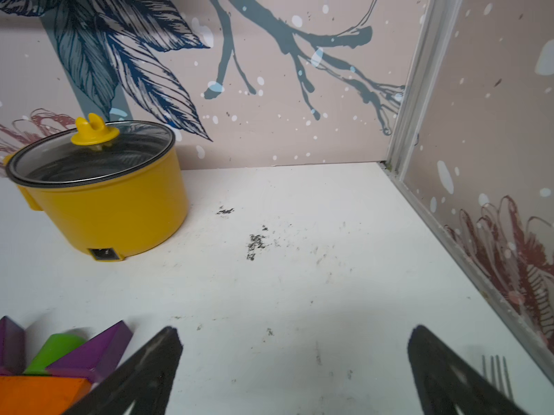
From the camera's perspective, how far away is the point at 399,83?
474mm

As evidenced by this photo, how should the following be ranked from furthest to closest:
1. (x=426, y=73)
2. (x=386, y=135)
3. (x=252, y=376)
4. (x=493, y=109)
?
(x=386, y=135), (x=426, y=73), (x=493, y=109), (x=252, y=376)

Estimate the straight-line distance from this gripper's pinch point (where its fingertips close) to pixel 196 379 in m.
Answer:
0.184

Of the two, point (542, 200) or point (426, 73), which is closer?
point (542, 200)

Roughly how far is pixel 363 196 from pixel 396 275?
0.171 m

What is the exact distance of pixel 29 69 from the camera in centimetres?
43.2

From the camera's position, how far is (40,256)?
1.112 feet

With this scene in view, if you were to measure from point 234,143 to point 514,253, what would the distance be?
51.3cm

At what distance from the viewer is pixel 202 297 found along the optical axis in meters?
0.288

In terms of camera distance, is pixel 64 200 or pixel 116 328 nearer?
pixel 116 328

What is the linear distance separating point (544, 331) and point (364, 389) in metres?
0.253

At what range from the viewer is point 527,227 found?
27.2cm

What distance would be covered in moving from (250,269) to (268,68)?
35.5 cm

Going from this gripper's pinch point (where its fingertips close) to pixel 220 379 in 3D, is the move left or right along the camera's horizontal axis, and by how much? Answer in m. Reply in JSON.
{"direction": "left", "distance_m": 0.060}

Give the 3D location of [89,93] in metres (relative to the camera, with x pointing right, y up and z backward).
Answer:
(-0.347, 0.199, -0.458)

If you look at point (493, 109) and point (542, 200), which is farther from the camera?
point (493, 109)

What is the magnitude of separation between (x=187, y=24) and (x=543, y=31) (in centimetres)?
49.6

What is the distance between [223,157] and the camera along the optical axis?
540 millimetres

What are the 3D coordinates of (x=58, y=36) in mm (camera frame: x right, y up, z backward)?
(-358, 263, -408)

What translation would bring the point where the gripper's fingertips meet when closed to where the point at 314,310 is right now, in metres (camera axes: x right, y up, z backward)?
(0.038, -0.063, -0.177)

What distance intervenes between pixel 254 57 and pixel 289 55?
6.7 centimetres

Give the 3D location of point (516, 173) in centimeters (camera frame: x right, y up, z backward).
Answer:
(31.3, 4.2, -28.2)

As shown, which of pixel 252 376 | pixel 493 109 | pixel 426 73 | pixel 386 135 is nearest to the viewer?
pixel 252 376

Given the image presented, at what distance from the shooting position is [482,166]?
33.1 centimetres

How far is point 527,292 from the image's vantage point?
0.279 m

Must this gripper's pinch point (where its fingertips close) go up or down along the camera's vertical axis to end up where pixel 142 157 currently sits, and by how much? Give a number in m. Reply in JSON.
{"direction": "up", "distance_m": 0.105}

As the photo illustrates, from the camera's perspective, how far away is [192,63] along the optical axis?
0.441 metres
